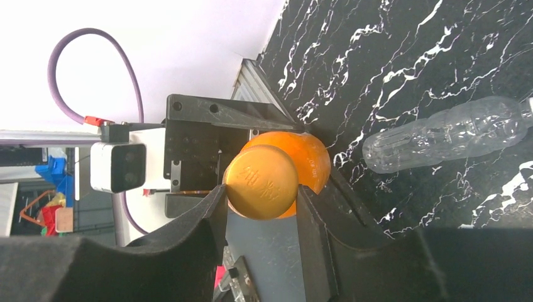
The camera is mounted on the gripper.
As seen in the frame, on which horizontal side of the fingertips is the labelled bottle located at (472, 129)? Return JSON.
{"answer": "right"}

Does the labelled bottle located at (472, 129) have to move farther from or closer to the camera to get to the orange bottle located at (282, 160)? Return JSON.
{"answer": "closer"}

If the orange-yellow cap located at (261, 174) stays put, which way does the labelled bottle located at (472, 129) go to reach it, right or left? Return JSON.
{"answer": "left"}

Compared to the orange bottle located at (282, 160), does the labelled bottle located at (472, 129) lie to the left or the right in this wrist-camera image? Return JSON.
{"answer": "right"}

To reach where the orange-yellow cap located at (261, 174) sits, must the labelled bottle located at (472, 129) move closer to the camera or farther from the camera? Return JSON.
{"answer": "closer"}

